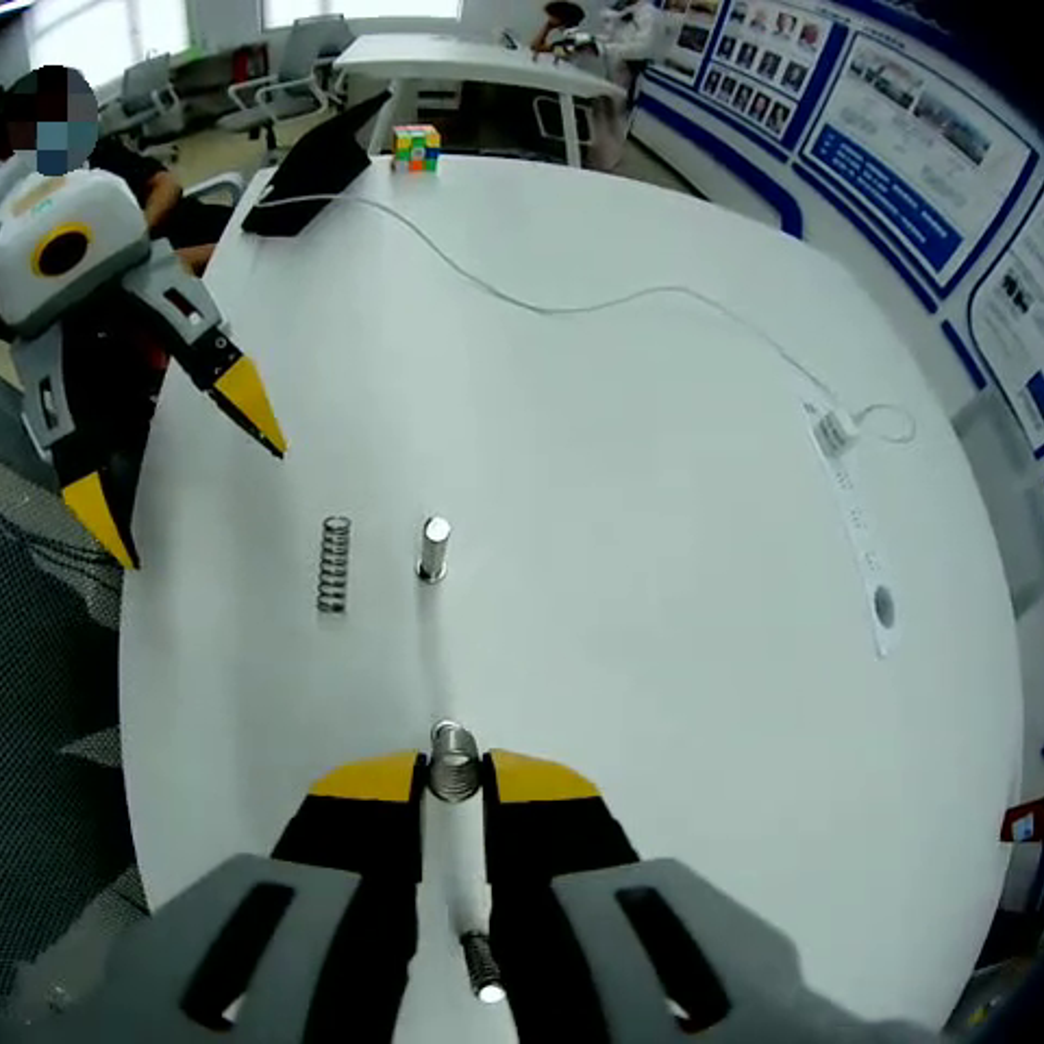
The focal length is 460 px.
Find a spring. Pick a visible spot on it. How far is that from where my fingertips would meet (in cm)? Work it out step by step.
Where the fingertips would meet: at (470, 746), depth ≈ 12.5 cm
Spring: at (333, 560), depth ≈ 24.6 cm
Ahead = object depth - fingertip depth = 24.6 - 12.5 = 12.1 cm
Right of the fingertips ≈ -7.1 cm
Down from the fingertips ≈ -4.9 cm
Distance = sqrt(ahead^2 + right^2 + down^2) = sqrt(12.1^2 + (-7.1)^2 + (-4.9)^2) = 14.9 cm
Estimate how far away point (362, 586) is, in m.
0.246
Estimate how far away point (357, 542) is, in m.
0.256
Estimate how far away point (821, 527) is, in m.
0.298
